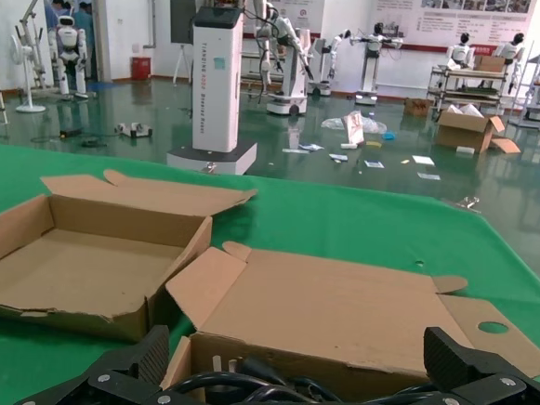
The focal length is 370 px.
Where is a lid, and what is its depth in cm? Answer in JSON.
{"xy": [361, 316], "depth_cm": 35.0}
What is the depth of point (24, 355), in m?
0.314
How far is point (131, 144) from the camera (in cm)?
364.6
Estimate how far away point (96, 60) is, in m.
6.304
